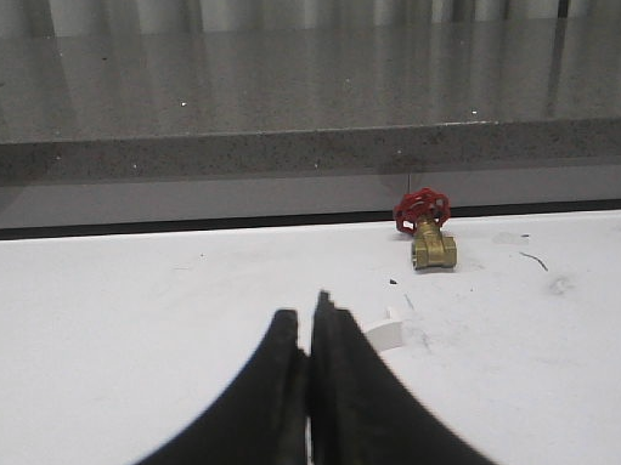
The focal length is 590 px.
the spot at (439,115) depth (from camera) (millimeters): 570
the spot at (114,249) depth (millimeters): 553
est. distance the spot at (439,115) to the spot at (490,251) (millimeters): 142
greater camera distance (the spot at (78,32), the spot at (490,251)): spot at (78,32)
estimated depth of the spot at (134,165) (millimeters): 558
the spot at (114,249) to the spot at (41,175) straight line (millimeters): 99
